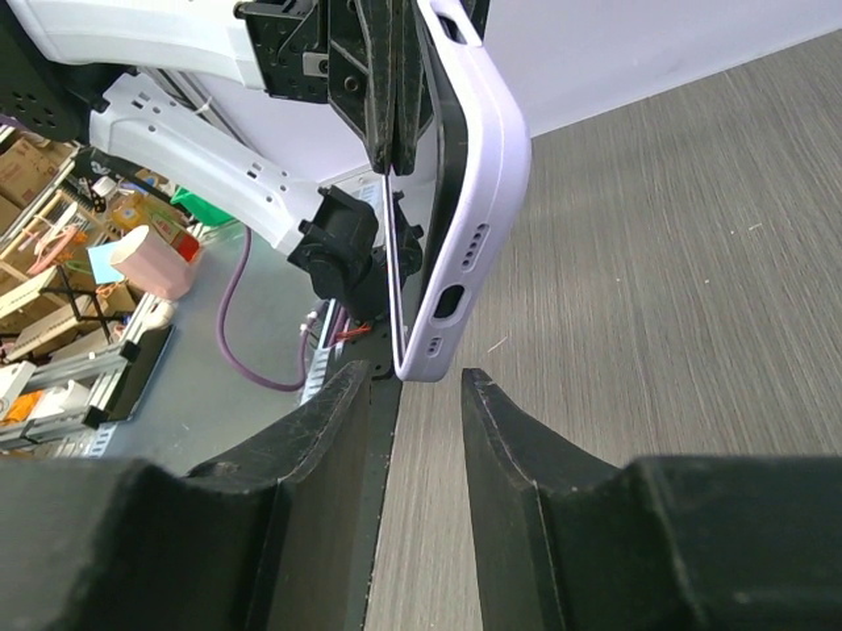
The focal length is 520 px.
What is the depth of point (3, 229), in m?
3.176
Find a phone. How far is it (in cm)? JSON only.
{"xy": [478, 118], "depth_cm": 9.0}
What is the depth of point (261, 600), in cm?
6.0
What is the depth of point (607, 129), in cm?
60.7
